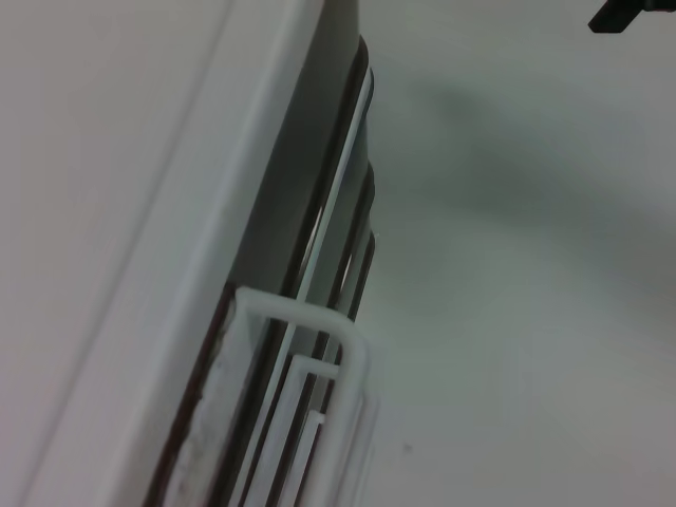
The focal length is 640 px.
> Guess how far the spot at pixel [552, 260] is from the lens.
Around 39.7 cm.
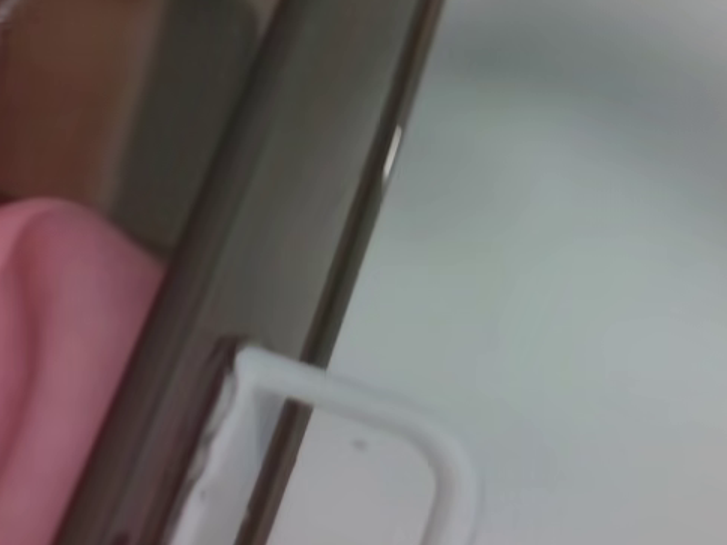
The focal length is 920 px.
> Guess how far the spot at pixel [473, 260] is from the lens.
Around 37.1 cm.
